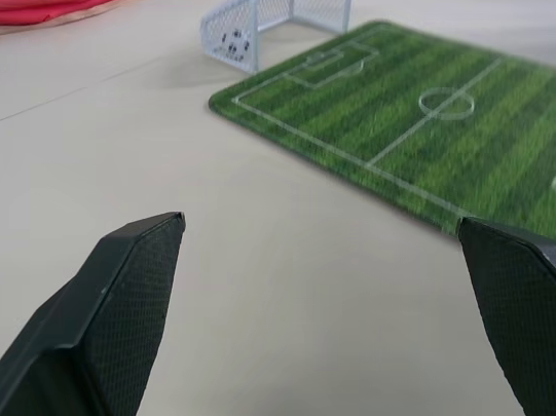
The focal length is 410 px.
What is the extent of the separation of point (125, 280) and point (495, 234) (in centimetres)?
7.3

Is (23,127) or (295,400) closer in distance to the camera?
(295,400)

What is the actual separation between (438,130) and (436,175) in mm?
41

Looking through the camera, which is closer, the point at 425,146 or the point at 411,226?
the point at 411,226

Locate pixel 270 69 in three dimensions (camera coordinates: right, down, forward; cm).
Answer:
(-0.5, -10.0, 29.1)

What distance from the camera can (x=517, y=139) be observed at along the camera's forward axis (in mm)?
213

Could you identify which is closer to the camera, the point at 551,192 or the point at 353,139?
the point at 551,192

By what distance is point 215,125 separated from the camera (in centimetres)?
24.3

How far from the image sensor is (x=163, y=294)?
8.8 centimetres

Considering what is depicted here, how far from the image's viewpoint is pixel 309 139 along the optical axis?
0.225 meters

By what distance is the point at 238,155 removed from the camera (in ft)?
0.724

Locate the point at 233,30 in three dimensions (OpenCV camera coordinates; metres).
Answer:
(-0.032, -0.128, 0.291)

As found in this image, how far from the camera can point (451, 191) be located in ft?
0.610

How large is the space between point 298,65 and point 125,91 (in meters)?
0.123

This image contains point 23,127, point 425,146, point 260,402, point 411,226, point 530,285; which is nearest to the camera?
point 530,285

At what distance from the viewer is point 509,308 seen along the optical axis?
77mm

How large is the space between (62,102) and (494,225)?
11.01 inches

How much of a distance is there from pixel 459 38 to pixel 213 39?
7.87 inches

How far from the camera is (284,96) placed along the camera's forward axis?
10.29 inches

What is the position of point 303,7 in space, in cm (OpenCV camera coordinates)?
(2.5, -19.4, 38.6)

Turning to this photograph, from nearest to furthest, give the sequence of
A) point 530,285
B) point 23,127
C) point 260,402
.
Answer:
point 530,285 < point 260,402 < point 23,127

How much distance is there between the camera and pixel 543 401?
0.221ft

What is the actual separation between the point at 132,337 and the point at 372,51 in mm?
293
